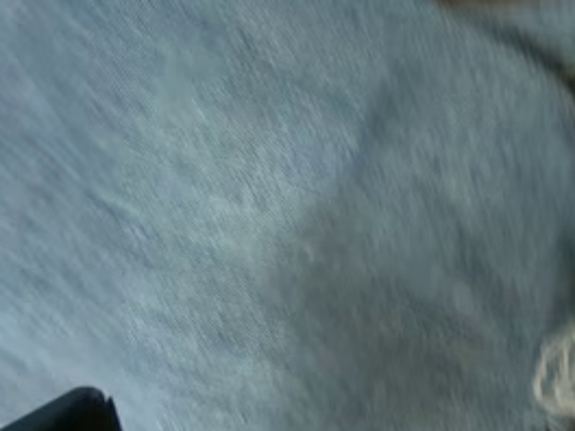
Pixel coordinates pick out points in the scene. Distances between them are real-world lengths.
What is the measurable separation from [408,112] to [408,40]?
1.3cm

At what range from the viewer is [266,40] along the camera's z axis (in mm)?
139

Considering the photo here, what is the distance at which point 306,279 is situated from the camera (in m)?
0.156

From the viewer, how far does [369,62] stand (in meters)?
0.128

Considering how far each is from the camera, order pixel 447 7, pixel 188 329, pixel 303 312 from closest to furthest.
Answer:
1. pixel 447 7
2. pixel 303 312
3. pixel 188 329

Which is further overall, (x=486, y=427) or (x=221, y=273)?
(x=221, y=273)

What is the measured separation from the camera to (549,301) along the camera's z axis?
0.412 ft

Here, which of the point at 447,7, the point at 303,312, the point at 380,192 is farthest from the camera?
the point at 303,312

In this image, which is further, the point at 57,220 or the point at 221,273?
the point at 57,220

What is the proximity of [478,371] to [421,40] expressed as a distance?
6.7cm

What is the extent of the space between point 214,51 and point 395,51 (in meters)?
0.040

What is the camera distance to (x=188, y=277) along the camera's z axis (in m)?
0.176

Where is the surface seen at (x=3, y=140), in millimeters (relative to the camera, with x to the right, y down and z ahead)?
(-70, -19, 194)

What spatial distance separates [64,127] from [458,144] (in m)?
0.100

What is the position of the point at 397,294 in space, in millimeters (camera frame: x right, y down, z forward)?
(23, 16, 144)

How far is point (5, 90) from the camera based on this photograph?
186mm

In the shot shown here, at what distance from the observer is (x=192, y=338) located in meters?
0.183

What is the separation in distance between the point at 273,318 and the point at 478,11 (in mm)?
85

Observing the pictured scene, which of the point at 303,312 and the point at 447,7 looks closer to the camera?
the point at 447,7

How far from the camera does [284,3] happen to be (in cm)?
13.3

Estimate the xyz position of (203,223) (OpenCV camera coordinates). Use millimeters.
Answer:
(-18, 1, 167)

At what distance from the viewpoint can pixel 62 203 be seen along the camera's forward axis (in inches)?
7.50

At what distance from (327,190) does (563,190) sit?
48 millimetres
